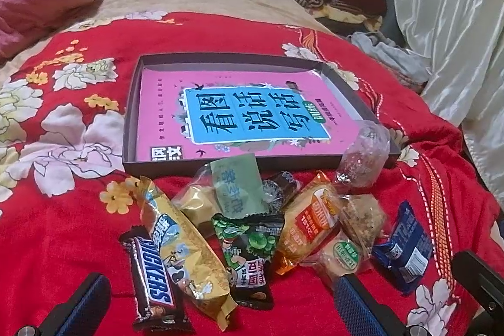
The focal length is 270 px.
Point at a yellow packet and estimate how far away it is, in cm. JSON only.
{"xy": [187, 253], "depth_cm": 17.2}
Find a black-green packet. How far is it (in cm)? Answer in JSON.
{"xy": [248, 253], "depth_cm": 17.5}
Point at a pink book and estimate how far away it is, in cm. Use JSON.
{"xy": [252, 110], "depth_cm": 31.7}
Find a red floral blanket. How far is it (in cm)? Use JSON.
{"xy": [14, 257], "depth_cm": 17.4}
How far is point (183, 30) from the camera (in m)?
0.494
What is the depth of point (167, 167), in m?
0.215
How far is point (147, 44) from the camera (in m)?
0.426
